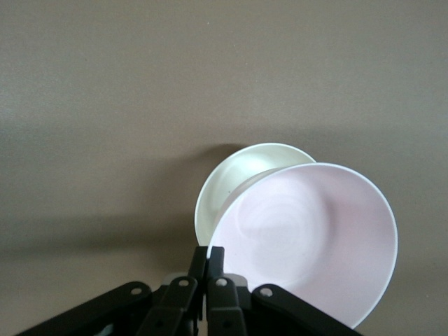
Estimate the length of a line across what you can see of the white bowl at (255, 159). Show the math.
True size ≈ 10.6 cm
Edge pixels: (194, 218), (289, 145)
Apparent size = √((289 − 194)² + (218 − 145)²) = 120 px
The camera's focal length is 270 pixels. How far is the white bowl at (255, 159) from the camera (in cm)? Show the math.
Depth = focal length × true size ÷ apparent size = 270 × 10.6 ÷ 120 = 23.9 cm
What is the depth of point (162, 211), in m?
0.23
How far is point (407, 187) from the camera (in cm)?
29.4
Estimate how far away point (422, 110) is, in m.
0.28
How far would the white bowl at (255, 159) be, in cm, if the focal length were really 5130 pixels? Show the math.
Depth = focal length × true size ÷ apparent size = 5130 × 10.6 ÷ 120 = 453.1 cm
